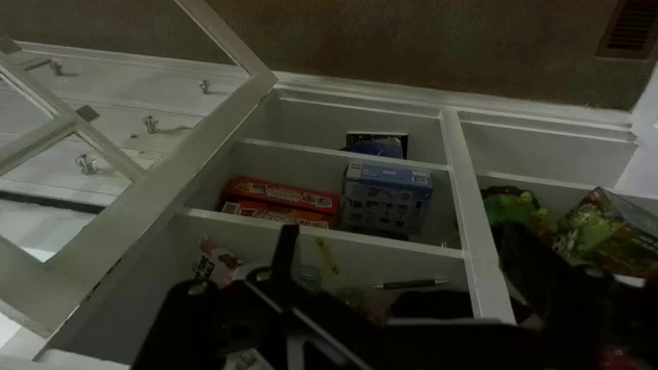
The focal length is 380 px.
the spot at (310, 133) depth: 121.3 cm
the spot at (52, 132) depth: 52.5 cm
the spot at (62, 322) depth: 41.9 cm
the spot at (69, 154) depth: 61.3 cm
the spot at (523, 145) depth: 112.0 cm
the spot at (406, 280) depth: 67.2 cm
